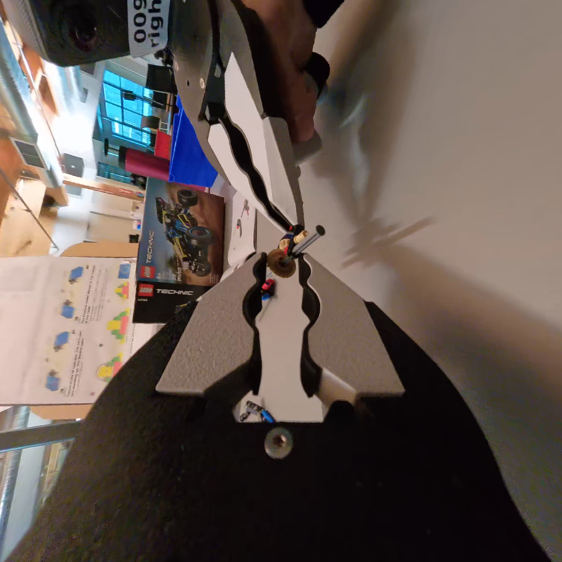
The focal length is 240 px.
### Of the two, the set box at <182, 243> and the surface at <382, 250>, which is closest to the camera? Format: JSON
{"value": "surface at <382, 250>"}

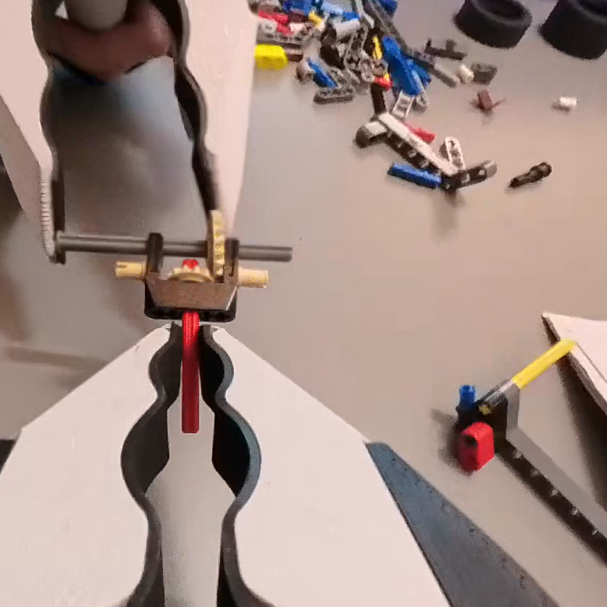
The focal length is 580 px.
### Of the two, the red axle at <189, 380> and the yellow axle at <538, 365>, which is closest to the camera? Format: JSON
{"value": "red axle"}

